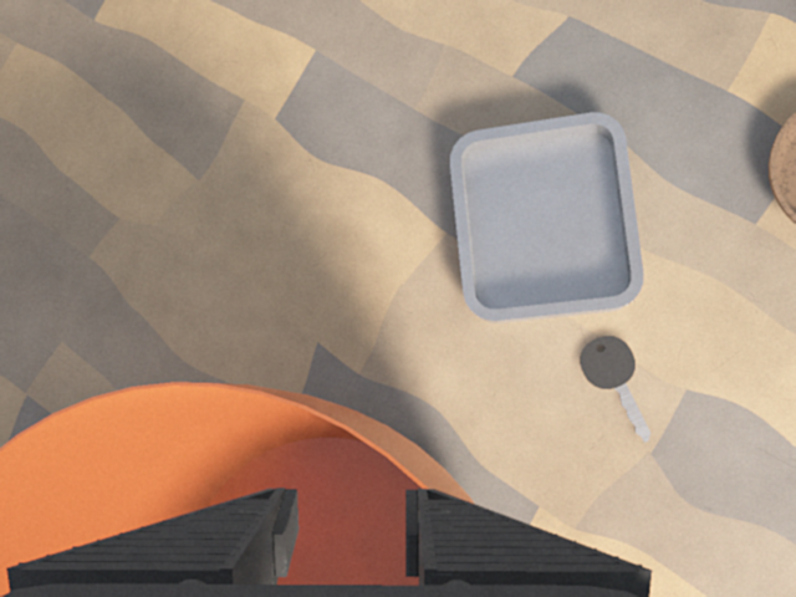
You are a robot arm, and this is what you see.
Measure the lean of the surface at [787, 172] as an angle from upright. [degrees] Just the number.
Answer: 88
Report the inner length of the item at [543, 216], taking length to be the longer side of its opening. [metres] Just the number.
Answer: 0.082
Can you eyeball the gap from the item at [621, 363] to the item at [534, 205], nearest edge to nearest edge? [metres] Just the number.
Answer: 0.011
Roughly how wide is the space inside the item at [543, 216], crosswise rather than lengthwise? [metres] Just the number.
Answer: 0.072
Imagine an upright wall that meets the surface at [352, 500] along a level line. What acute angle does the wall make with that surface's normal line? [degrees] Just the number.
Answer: 0
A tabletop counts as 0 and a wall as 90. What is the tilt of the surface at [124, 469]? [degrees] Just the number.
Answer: 79
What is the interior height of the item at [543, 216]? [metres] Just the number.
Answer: 0.013
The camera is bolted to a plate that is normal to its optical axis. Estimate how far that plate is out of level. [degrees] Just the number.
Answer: 13
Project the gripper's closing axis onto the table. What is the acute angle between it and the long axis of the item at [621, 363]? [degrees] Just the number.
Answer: 75
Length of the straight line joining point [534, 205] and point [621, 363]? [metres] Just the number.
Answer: 0.086
